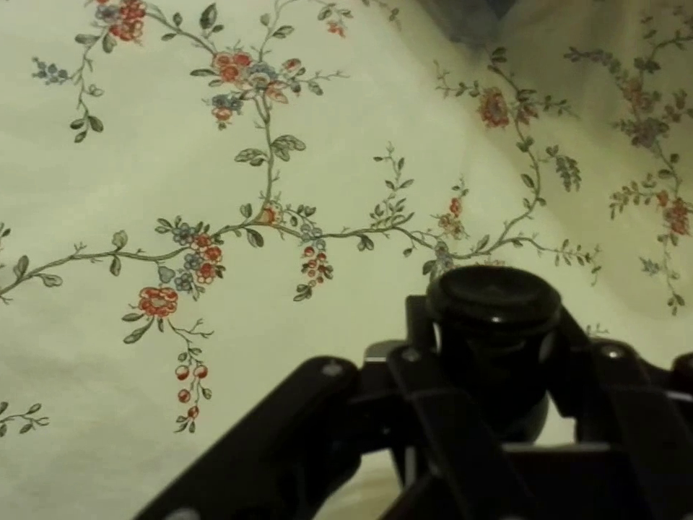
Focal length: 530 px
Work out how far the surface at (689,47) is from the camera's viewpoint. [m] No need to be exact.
0.35 meters
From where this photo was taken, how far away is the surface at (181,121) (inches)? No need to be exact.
10 inches
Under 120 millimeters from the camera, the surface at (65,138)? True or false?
False
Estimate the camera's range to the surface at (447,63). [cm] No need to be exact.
30 centimeters
